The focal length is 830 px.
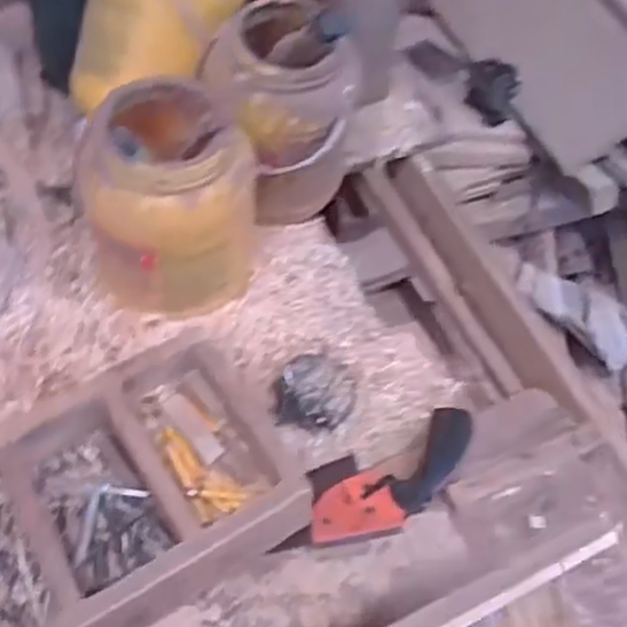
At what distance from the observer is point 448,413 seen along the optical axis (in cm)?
76.1

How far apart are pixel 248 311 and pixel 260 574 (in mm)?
277

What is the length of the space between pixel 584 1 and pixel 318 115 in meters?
0.679

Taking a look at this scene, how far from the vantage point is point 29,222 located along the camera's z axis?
0.854 metres

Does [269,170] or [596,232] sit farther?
[596,232]

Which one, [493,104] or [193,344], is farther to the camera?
[493,104]

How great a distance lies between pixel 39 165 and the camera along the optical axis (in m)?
0.897

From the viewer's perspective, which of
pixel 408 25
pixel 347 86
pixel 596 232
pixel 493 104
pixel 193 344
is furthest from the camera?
pixel 596 232

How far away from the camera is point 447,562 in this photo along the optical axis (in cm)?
70.7

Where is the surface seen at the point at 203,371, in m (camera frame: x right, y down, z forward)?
(-0.094, 0.050, 0.709)

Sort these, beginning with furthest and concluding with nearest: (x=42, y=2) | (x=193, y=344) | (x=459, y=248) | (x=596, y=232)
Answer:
(x=596, y=232)
(x=459, y=248)
(x=42, y=2)
(x=193, y=344)

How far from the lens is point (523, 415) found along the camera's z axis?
786mm

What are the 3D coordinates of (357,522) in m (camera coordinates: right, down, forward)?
(0.037, 0.178, 0.712)

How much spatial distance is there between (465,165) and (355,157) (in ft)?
0.980

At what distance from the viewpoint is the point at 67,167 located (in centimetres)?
90.7

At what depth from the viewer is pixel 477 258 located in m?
0.953

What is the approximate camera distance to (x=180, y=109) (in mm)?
789

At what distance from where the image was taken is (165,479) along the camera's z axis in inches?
25.52

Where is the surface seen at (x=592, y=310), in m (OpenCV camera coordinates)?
(0.478, -0.006, 1.426)

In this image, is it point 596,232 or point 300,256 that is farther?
point 596,232

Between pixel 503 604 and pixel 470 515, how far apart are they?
7.62 inches

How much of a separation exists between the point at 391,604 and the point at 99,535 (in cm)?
24.6

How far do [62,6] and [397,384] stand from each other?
543 millimetres
